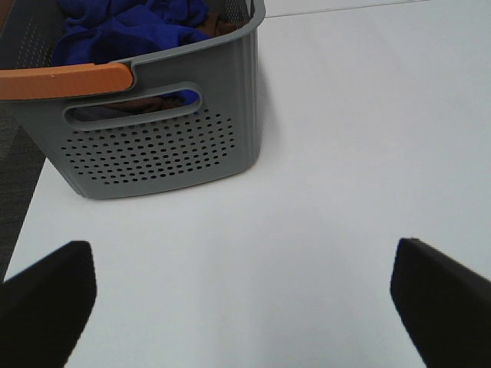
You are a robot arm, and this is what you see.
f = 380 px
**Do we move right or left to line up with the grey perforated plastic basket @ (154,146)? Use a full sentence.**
In this image, the grey perforated plastic basket @ (154,146) sits on the gripper's left.

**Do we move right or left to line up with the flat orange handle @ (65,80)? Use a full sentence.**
In this image, the flat orange handle @ (65,80) sits on the gripper's left.

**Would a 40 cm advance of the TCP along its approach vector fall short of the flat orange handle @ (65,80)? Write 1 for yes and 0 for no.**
0

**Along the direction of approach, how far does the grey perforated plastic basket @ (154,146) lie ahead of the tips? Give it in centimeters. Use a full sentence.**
Projected onto the approach axis, the distance from the fingertips to the grey perforated plastic basket @ (154,146) comes to 26.7 cm.

